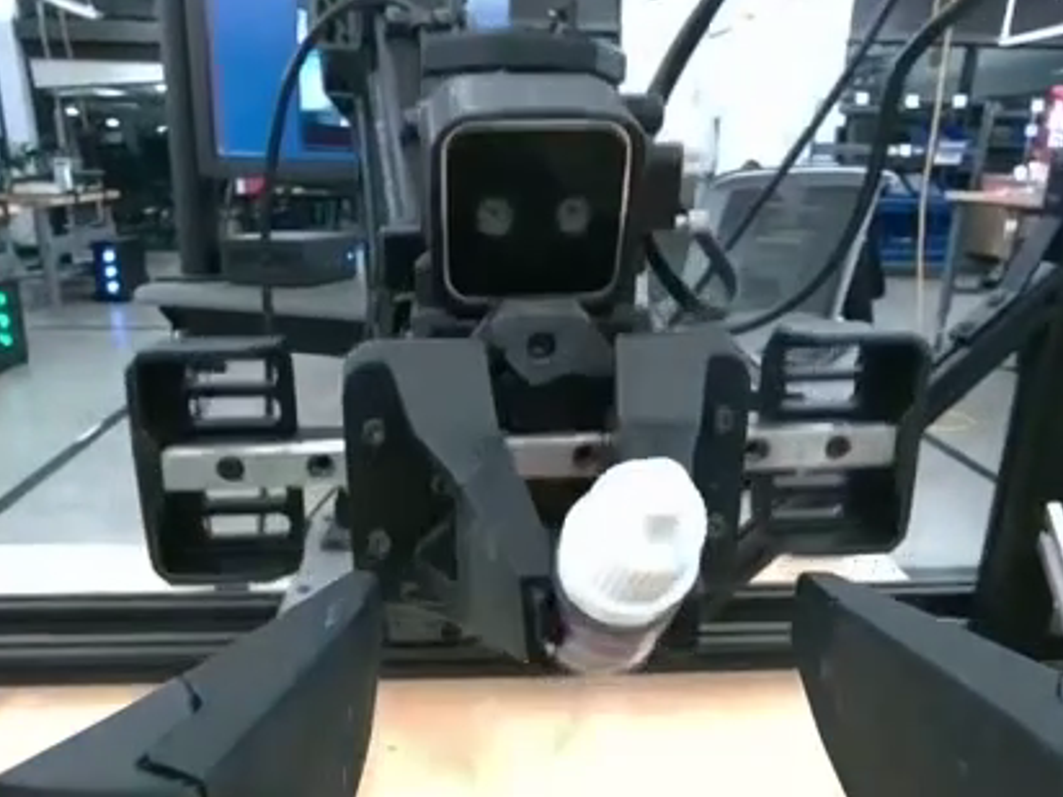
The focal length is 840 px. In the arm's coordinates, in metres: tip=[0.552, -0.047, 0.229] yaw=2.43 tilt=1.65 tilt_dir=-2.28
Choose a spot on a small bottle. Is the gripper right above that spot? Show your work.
Small bottle: at (638, 524)
Spot straight below the gripper: (587, 600)
Offset right in the image ≈ 0.005 m
Offset up in the image ≈ -0.005 m, after correcting for the viewing angle (in raw pixels, the point is above the landing spot)
Image right, in the arm's axes = (cos(yaw), sin(yaw)) = (cos(2.43), sin(2.43)) = (-0.757, 0.653)
Image up, in the arm's axes = (-sin(yaw), cos(yaw)) = (-0.653, -0.757)
Move = offset right × image right + offset up × image up = 0.005 × (-0.757, 0.653) + (-0.005) × (-0.653, -0.757) = (-0.001, 0.007) m
Target = tip + move = (0.552, -0.047) + (-0.001, 0.007) = (0.551, -0.040) m
Length of the move = √((-0.001)² + 0.007²) = 0.007 m
Lined up (within 0.02 m)? 0.007 < 0.02, so yes
